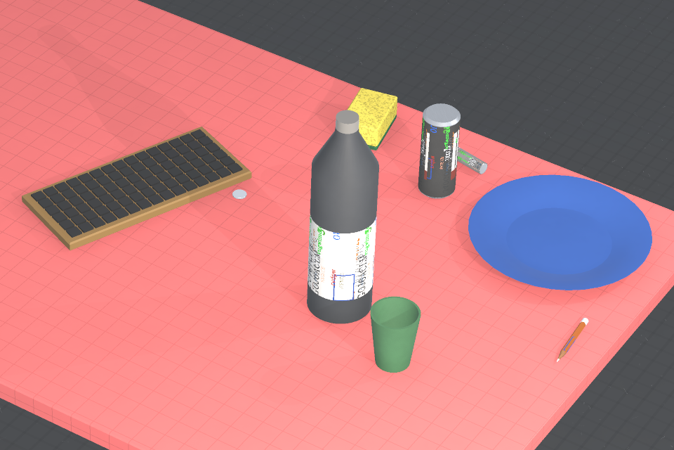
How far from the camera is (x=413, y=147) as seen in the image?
13.163 feet

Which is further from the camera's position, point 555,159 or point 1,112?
point 555,159

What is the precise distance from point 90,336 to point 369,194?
0.421 metres

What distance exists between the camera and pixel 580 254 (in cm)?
382.5

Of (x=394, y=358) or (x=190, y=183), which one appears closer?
(x=394, y=358)

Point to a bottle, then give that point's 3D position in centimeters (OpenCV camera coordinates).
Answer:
[342,225], at (0.8, 0.0, 359.5)

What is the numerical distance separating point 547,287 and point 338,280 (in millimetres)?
297

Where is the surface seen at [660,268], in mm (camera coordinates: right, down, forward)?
(446, 61, 3813)

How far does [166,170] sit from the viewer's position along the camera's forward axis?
3.926 m

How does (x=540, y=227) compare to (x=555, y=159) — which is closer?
(x=540, y=227)

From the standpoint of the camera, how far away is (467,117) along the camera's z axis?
5.402 meters

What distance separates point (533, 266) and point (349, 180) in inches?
14.68

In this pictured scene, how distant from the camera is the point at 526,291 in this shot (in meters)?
3.766

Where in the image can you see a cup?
[394, 332]

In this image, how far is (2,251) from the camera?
12.451 feet

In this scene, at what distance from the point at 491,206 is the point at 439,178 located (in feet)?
0.276

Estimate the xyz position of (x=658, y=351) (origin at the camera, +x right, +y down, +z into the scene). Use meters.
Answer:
(0.568, 0.224, 4.876)

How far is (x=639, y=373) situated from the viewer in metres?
4.829

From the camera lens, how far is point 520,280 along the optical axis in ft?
12.302
